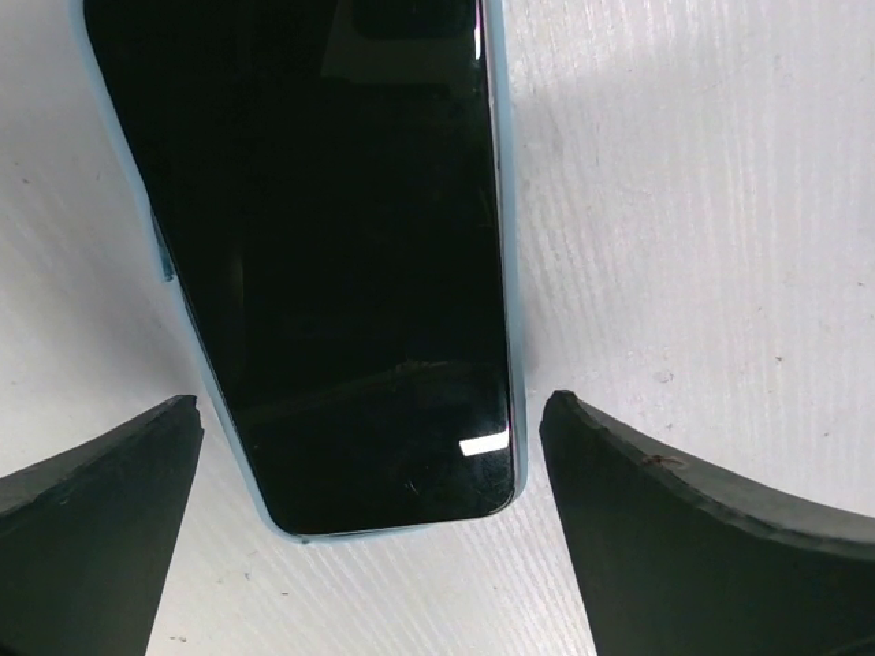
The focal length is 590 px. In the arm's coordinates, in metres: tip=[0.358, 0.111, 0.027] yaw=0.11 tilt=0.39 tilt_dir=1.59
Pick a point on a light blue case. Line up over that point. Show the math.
Light blue case: at (513, 324)
Spot straight below the gripper: (370, 395)
Offset right in the image ≈ 0.037 m
Offset up in the image ≈ 0.017 m
Image right, in the arm's axes = (cos(yaw), sin(yaw)) = (cos(0.11), sin(0.11)) = (0.994, 0.110)
Image up, in the arm's axes = (-sin(yaw), cos(yaw)) = (-0.110, 0.994)
Move = offset right × image right + offset up × image up = 0.037 × (0.994, 0.110) + 0.017 × (-0.110, 0.994) = (0.035, 0.021) m
Target = tip + move = (0.358, 0.111) + (0.035, 0.021) = (0.393, 0.132) m
Length of the move = √(0.035² + 0.021²) = 0.041 m
Lined up to begin with (within 0.02 m)? 0.041 ≥ 0.02, so no
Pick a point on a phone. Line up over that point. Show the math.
Phone: at (312, 108)
Spot straight below the gripper: (370, 395)
Offset right in the image ≈ -0.011 m
Offset up in the image ≈ 0.071 m
Image right, in the arm's axes = (cos(yaw), sin(yaw)) = (cos(0.11), sin(0.11)) = (0.994, 0.110)
Image up, in the arm's axes = (-sin(yaw), cos(yaw)) = (-0.110, 0.994)
Move = offset right × image right + offset up × image up = -0.011 × (0.994, 0.110) + 0.071 × (-0.110, 0.994) = (-0.019, 0.069) m
Target = tip + move = (0.358, 0.111) + (-0.019, 0.069) = (0.339, 0.180) m
Length of the move = √((-0.019)² + 0.069²) = 0.072 m
Lined up to begin with (within 0.02 m)? 0.072 ≥ 0.02, so no
